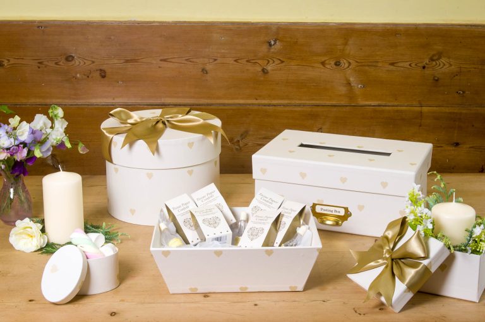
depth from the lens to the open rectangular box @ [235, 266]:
1.39m
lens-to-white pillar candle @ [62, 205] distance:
1.56m
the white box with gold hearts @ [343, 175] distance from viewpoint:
1.58m
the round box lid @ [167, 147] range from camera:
1.62m
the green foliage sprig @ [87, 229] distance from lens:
1.63m
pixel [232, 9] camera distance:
1.94m
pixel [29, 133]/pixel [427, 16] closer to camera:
Pixel [29, 133]
